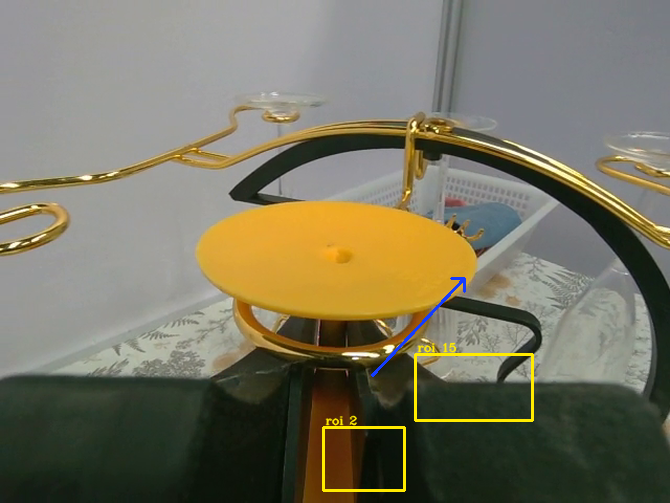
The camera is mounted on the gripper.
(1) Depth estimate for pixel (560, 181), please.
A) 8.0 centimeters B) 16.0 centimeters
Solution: B
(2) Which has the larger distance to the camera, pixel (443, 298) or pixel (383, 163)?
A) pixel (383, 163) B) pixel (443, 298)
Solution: A
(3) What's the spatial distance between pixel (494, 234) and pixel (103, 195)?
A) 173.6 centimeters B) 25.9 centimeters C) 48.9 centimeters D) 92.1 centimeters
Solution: C
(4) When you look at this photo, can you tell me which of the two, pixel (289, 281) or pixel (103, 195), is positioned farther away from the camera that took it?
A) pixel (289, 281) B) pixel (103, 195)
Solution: B
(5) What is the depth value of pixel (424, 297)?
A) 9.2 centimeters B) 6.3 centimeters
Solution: A
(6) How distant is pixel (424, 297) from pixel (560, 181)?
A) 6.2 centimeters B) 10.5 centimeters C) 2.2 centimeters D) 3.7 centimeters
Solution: B
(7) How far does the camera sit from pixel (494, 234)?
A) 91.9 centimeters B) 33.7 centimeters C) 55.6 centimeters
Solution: C
